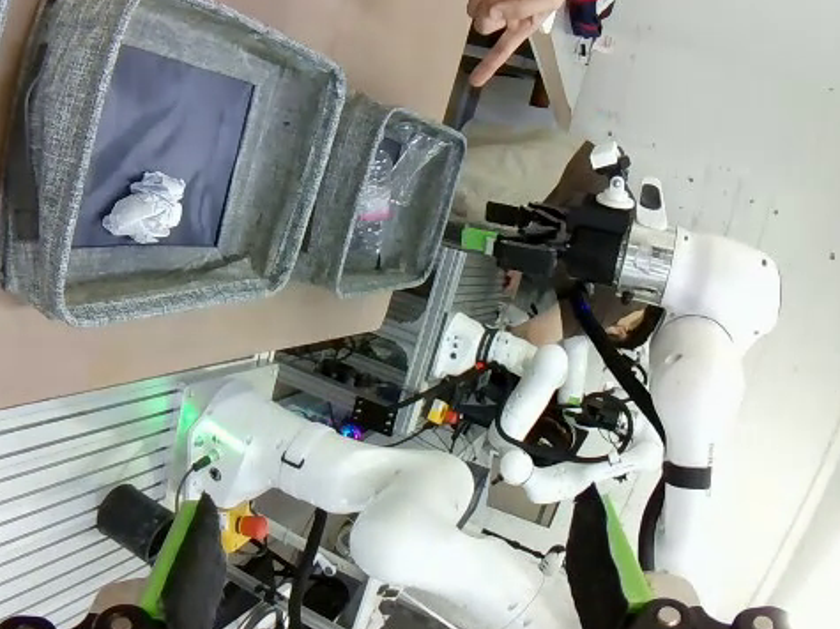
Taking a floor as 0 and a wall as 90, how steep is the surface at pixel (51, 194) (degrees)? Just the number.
88

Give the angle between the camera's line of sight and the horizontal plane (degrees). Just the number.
18

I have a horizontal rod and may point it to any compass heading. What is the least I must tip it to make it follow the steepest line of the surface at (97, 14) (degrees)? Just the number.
88

